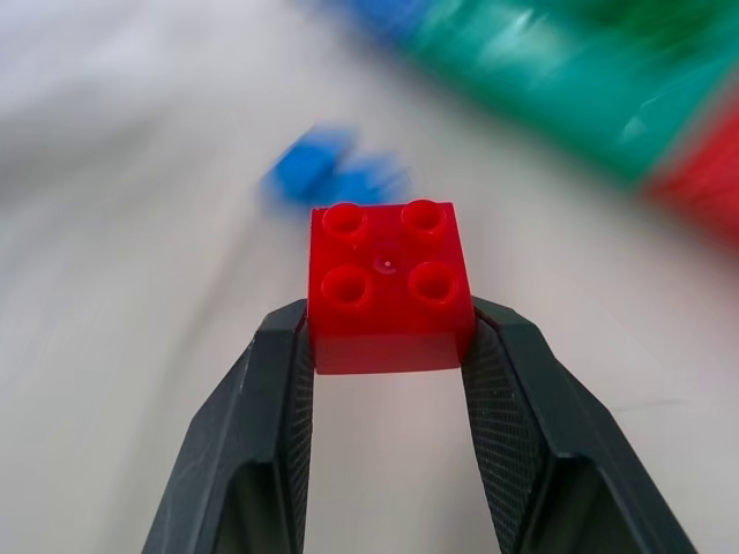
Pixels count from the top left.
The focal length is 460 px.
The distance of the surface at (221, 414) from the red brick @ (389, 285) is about 4 centimeters.
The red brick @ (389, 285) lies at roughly 9 centimeters from the camera.
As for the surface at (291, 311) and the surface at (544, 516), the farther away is the surface at (291, 311).
